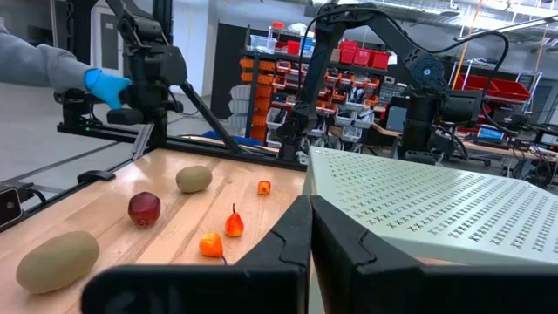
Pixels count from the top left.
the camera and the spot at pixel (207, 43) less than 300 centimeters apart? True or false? False
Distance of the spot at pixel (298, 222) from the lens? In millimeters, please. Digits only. 80
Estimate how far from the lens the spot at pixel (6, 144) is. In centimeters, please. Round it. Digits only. 268
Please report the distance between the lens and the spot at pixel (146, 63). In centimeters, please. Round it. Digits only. 53
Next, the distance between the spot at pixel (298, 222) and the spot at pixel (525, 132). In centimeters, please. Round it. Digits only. 385
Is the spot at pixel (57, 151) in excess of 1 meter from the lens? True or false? True
